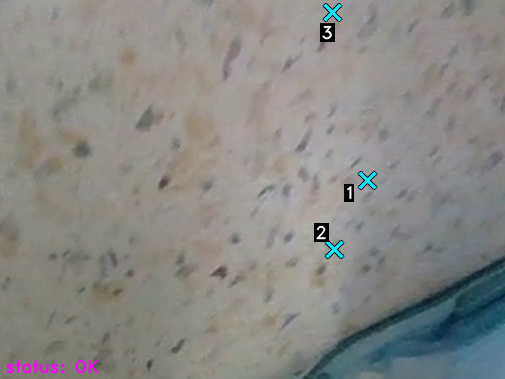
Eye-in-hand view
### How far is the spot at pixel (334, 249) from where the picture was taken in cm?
12.2

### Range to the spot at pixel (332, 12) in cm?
10.4

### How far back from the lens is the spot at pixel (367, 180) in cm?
12.3

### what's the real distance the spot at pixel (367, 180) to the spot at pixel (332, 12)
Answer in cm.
3.0

